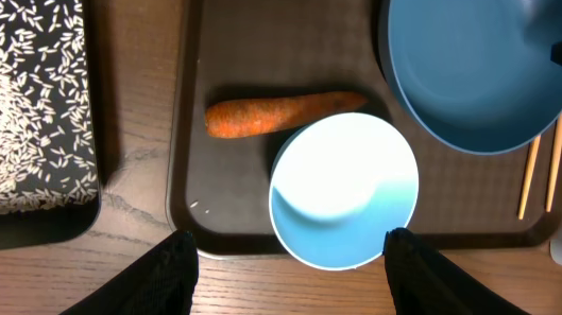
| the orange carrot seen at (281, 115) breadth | 2.4 cm |
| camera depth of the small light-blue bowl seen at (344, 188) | 30.6 cm |
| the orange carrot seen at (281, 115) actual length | 12.5 cm |
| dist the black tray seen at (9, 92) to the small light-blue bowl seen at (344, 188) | 26.1 cm |
